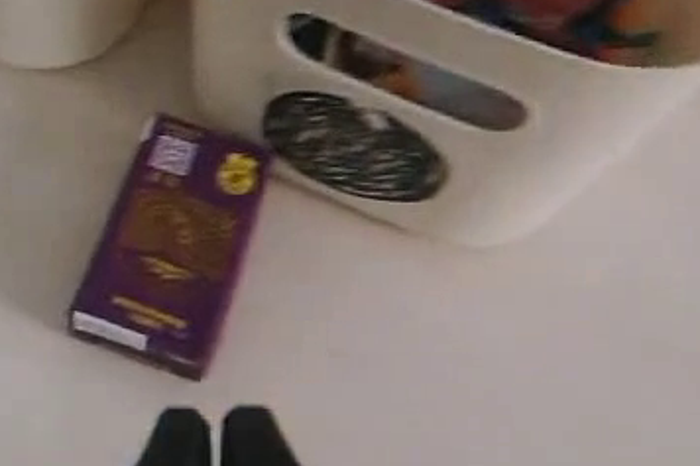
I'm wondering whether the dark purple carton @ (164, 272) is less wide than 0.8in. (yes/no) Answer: No.
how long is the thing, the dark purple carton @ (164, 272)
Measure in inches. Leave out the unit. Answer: 3.5
